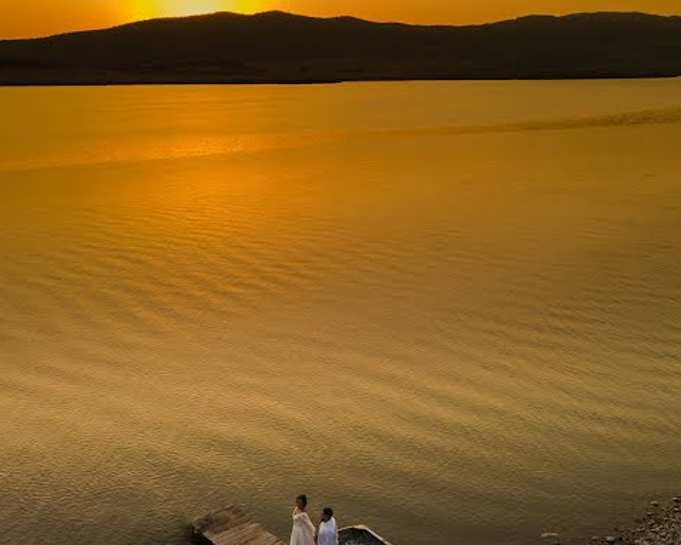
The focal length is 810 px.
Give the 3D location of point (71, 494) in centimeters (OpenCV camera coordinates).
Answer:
(-629, 520, 1900)

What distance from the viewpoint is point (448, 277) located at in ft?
112

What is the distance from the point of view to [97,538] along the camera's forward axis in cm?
1735

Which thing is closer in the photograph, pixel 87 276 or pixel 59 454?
pixel 59 454

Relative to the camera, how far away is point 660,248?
3785cm

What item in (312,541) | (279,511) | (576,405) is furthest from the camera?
(576,405)

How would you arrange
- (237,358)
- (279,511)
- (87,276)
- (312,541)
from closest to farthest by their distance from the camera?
1. (312,541)
2. (279,511)
3. (237,358)
4. (87,276)

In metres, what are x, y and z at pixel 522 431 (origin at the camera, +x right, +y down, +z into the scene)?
(4.73, 4.14, 20.92)

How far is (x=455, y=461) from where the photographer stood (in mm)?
19585

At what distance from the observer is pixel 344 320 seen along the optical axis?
95.8 ft

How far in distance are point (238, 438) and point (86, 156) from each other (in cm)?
6360

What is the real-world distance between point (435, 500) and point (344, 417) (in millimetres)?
4545

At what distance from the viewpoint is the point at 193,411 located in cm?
2282

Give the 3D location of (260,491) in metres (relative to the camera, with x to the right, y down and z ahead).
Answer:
(-1.87, 5.09, 18.76)

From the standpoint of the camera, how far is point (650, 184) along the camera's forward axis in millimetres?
54918

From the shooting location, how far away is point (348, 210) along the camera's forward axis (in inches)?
1910

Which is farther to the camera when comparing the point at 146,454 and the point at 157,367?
the point at 157,367

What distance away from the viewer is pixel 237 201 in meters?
52.8

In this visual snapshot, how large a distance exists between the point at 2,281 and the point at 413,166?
38964 millimetres

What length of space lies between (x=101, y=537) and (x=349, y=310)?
48.2ft

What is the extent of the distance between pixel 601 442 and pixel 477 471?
350cm

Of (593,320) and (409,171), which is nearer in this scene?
(593,320)

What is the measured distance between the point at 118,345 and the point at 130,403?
15.3ft
